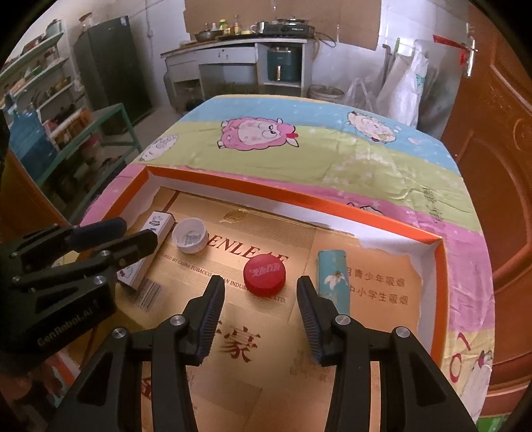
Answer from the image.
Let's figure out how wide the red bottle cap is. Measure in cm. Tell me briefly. 2.9 cm or so.
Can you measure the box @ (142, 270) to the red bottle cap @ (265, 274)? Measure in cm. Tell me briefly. Close to 10.1 cm.
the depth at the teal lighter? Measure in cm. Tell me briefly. Estimated at 13.2 cm.
